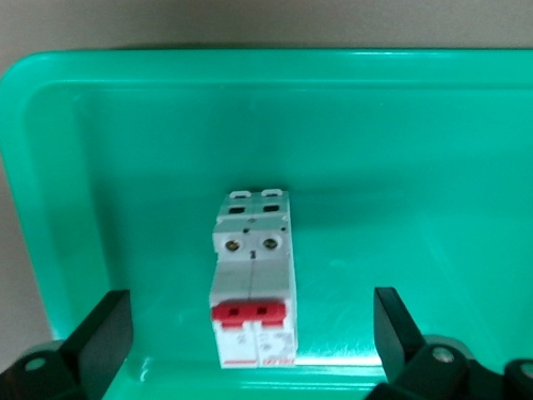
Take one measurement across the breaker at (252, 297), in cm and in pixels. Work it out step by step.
Real span ~ 8.5 cm
Opposite edges: (250, 191), (254, 367)
Apparent span = sqrt((254 - 250)**2 + (367 - 191)**2) = 176 px
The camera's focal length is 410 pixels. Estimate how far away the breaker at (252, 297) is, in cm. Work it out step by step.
Distance = focal length * real span / apparent span = 410 * 8.5 / 176 = 19.8 cm
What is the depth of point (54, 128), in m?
0.204
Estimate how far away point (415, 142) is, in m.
0.216
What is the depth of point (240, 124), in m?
0.214
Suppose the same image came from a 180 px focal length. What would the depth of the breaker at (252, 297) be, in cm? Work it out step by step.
Distance = focal length * real span / apparent span = 180 * 8.5 / 176 = 8.7 cm
